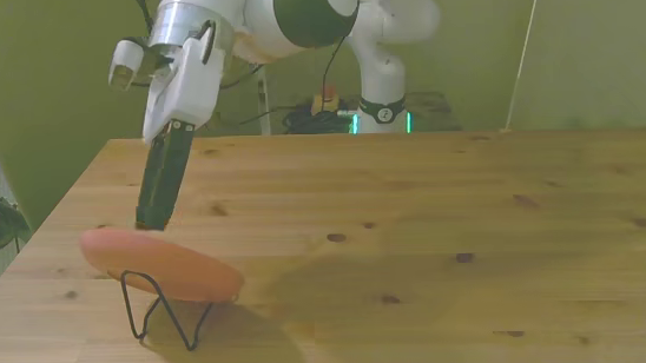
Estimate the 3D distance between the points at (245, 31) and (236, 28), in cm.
3.1
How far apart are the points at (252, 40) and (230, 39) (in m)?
0.055
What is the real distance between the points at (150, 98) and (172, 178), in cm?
17.5
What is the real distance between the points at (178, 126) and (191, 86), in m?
0.045
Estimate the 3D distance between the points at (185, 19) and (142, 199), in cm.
19.5
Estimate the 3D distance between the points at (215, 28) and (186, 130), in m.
0.094
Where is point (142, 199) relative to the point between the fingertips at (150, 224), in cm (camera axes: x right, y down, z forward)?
-2.2, -2.2, 3.6
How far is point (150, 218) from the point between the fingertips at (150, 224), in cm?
4.9
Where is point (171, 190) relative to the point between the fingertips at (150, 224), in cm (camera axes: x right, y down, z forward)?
3.3, -3.6, -3.9
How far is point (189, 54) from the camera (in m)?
0.396
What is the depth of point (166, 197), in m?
0.419
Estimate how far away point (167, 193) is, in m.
0.419
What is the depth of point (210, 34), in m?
0.400
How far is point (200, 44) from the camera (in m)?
0.405
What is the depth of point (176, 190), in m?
0.422
